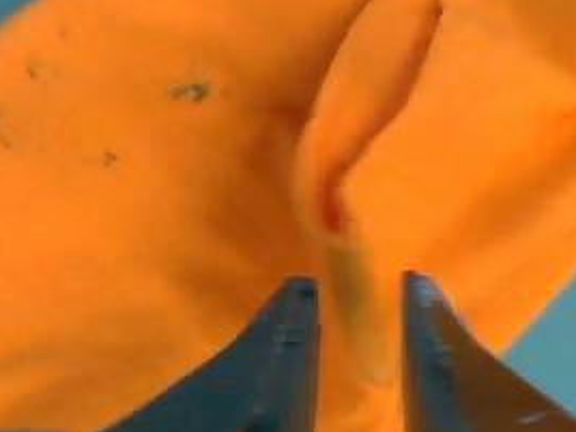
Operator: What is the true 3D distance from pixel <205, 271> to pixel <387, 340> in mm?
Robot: 49
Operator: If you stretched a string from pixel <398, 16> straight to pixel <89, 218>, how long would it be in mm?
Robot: 95
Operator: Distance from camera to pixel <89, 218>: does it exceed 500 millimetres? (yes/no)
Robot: No.
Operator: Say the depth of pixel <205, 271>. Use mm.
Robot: 213
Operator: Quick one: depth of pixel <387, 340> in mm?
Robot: 214
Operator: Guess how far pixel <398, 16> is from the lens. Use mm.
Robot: 220
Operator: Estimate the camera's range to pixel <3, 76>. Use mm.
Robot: 200
